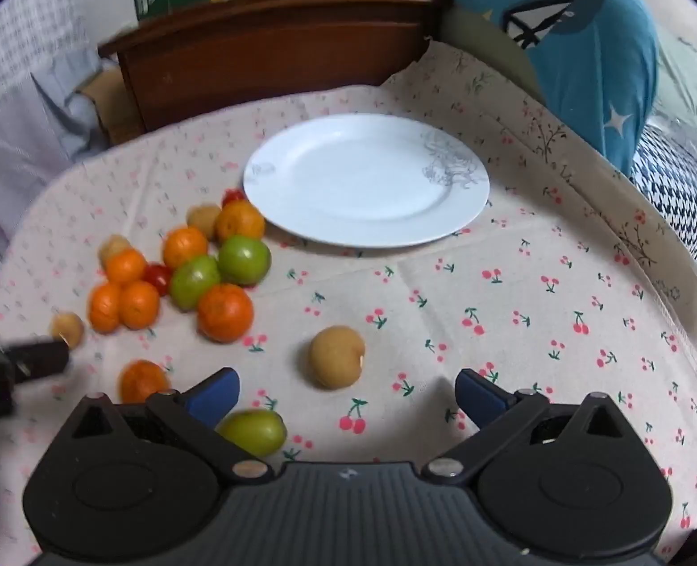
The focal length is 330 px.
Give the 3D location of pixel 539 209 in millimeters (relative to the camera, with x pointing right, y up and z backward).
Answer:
(163, 64, -246)

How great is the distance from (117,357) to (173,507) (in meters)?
0.16

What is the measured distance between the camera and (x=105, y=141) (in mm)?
500

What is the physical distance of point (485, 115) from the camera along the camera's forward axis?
0.29 m

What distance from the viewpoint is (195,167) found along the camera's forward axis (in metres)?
0.28

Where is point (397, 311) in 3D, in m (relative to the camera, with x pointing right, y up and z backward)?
(0.027, -0.016, -0.180)

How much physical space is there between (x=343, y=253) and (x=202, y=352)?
10.4cm

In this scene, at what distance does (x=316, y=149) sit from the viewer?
0.29 m

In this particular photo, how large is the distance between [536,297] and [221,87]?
1.503 feet

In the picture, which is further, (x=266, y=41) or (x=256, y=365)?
(x=266, y=41)

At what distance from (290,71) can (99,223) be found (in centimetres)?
31.8

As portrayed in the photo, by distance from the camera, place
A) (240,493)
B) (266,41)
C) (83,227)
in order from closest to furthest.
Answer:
(240,493) → (83,227) → (266,41)

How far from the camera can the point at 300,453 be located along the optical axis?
131mm

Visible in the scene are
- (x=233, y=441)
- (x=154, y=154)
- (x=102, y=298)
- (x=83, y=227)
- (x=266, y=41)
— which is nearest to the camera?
(x=233, y=441)

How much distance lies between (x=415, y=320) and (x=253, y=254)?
0.10 metres

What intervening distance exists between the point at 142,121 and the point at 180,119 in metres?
0.07

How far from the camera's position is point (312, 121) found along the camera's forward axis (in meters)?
0.31

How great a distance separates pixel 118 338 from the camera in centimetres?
16.4

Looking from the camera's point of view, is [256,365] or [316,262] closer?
[256,365]

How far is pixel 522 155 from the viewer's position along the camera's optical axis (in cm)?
26.2

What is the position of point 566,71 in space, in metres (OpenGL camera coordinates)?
(0.173, 0.171, -0.181)

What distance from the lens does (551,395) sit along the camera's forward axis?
14.5cm

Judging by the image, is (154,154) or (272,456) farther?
(154,154)
